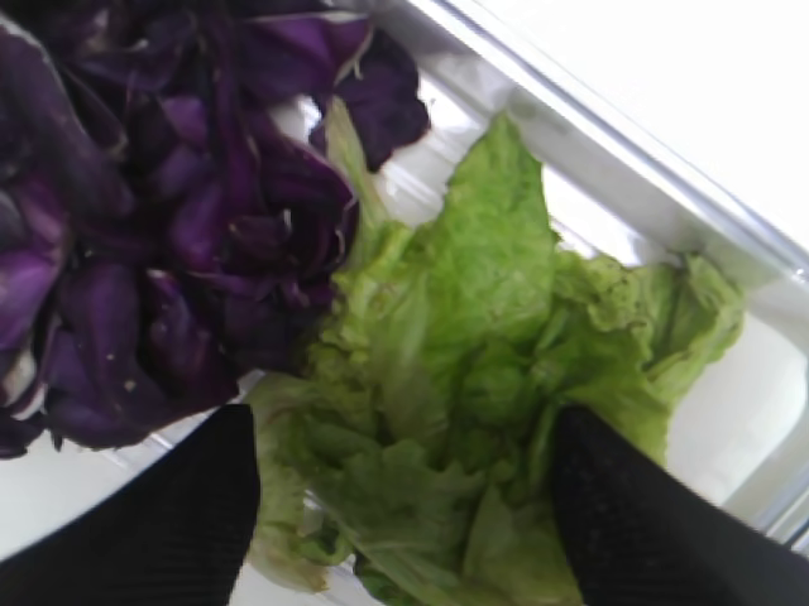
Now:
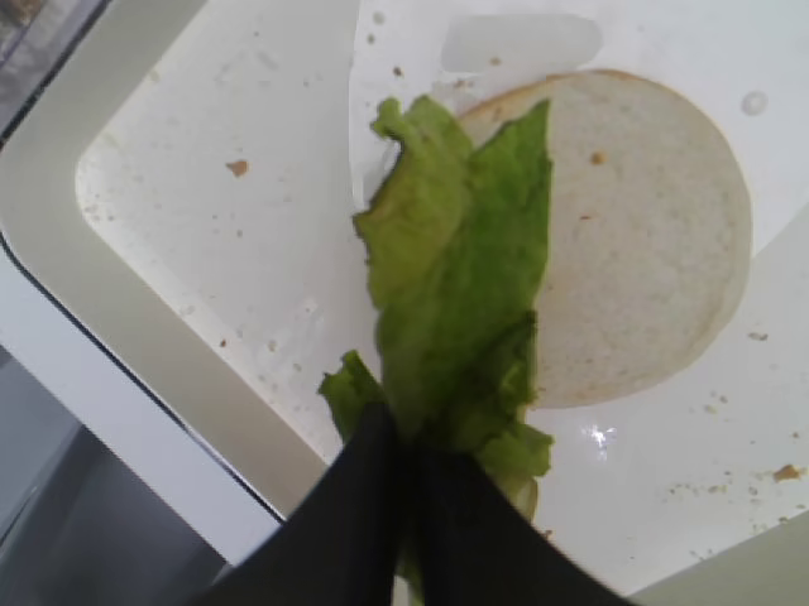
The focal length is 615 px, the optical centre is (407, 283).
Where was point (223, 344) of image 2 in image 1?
out of view
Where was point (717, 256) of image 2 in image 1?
out of view
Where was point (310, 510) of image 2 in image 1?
on the gripper
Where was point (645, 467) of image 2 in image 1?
out of view
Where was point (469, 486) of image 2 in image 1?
on the gripper
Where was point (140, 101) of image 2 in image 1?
out of view
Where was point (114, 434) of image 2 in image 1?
out of view
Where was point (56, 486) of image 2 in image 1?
out of view
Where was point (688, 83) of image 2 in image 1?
out of view
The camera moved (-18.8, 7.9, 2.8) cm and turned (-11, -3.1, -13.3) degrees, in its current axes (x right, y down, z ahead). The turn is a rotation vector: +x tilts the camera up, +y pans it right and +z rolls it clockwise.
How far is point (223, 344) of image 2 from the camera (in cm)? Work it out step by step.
Match in image 1: out of view, so can't triangulate
Depth ≈ 21.1 cm
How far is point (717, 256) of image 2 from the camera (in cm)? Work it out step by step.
Match in image 1: out of view, so can't triangulate
Depth ≈ 16.0 cm
